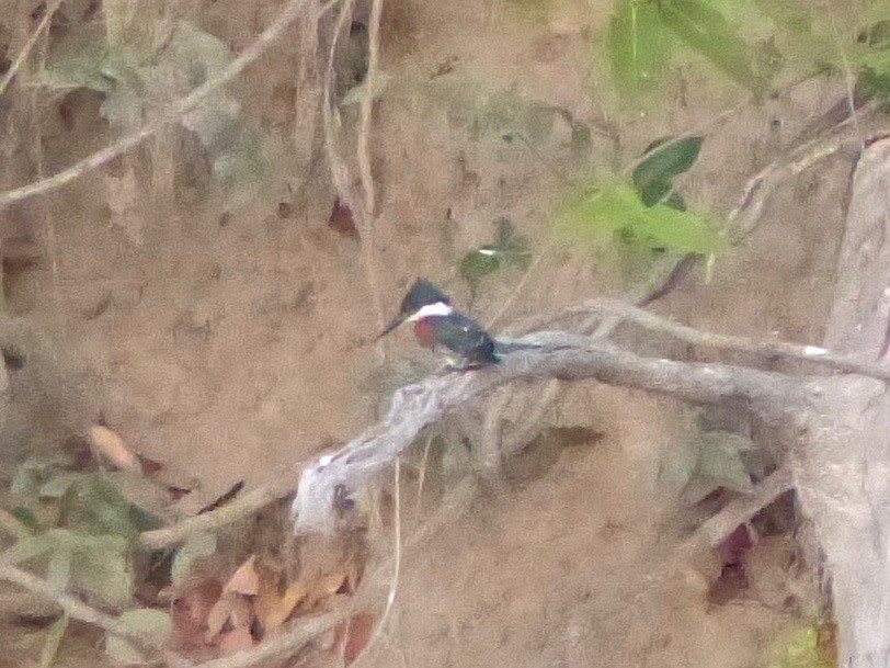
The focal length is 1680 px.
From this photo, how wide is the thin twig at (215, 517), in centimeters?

3.1 cm.

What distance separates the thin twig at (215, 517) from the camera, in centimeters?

273.0 cm.

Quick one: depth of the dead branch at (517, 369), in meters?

2.076 m.

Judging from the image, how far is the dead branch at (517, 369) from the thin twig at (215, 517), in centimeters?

84.0 cm.

